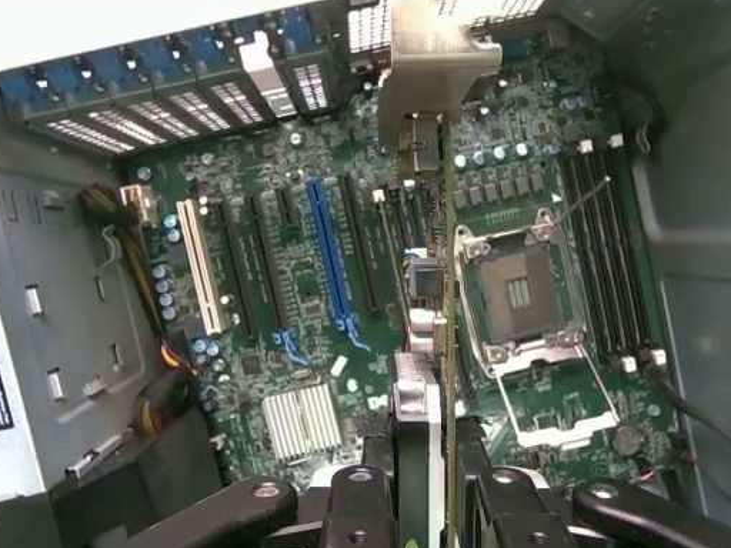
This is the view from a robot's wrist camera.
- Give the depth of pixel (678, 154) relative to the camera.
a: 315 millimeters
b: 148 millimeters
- a
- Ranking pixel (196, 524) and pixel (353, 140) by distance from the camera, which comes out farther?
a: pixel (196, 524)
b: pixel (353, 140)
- b
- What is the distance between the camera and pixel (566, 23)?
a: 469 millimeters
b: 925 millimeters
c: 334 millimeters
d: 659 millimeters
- c
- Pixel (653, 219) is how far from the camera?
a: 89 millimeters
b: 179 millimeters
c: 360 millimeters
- c
